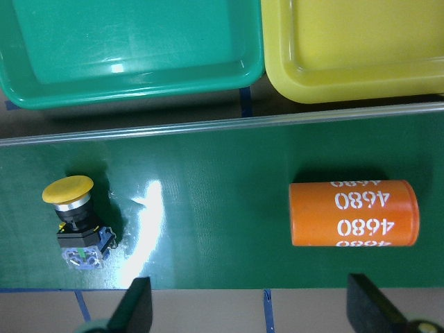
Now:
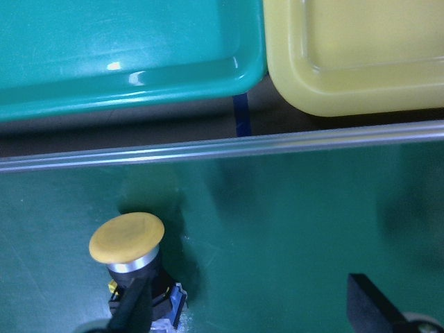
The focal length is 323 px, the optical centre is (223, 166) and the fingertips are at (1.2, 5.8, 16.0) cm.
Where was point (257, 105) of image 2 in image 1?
[257, 95]
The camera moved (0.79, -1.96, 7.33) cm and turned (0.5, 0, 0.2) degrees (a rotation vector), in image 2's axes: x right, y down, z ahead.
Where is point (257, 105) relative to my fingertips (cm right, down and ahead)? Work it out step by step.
Same point in image 1: (257, 95)
Lens distortion: small
Corrected for the turn = (257, 95) rotated by (-0.5, 0, -0.2) degrees = (257, 98)
Shift in y = 98 - 105 = -7 px, too small to triangulate
Depth ≈ 22.1 cm
Right of the camera = (x - centre x) × depth / focal length = (257 - 223) × 22.1 / 323 = 2.3 cm
Down from the camera = (y - centre y) × depth / focal length = (105 - 166) × 22.1 / 323 = -4.2 cm
Offset = (right, down, depth) - fingertips = (2.3, -4.2, 22.1) - (1.2, 5.8, 16.0) = (1.1, -10.0, 6.1) cm
Would closing now pinch that exact spot? no
